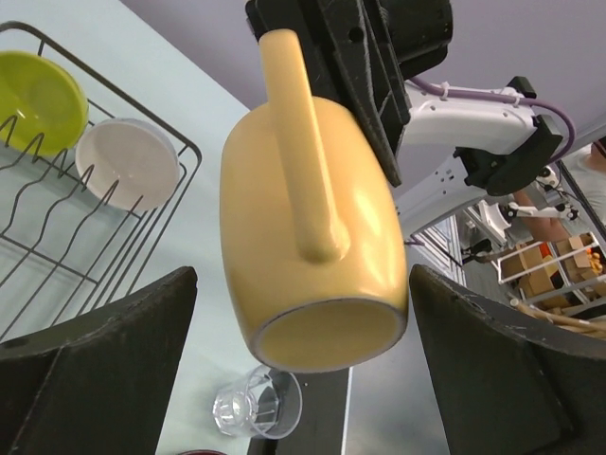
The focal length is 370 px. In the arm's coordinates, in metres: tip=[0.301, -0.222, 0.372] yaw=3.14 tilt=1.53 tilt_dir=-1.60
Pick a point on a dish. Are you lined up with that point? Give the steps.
Dish: pixel (41, 94)
Going straight down, the gripper lands at: (301, 274)
Offset right in the picture ≈ -0.161 m
Offset up in the picture ≈ 0.300 m
Picture right, in the arm's axes = (cos(yaw), sin(yaw)) = (cos(3.14), sin(3.14)) = (-1.000, 0.002)
Picture up, in the arm's axes = (-sin(yaw), cos(yaw)) = (-0.002, -1.000)
Move = offset right · picture right + offset up · picture up = -0.161 · (-1.000, 0.002) + 0.300 · (-0.002, -1.000) = (0.160, -0.300) m
New position = tip + move = (0.301, -0.222) + (0.160, -0.300) = (0.461, -0.522) m
Length of the move = √(0.160² + (-0.300)²) = 0.340 m
Lined up (within 0.02 m)? 0.340 ≥ 0.02, so no
